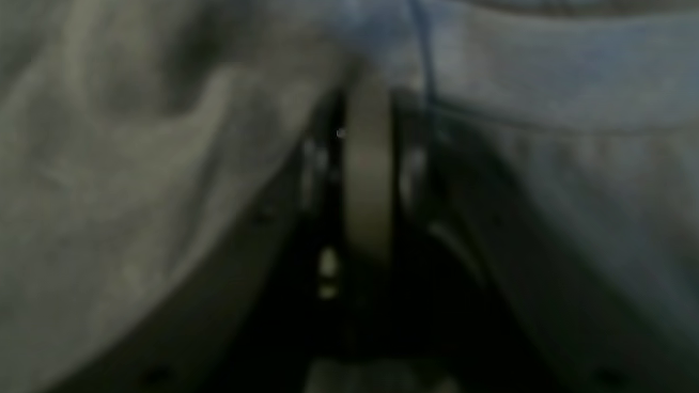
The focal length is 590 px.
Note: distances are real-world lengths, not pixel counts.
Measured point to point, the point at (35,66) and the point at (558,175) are 12.4 cm apart.
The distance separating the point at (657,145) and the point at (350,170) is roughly 6.5 cm.
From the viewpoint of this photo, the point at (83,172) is 13.9 cm away.
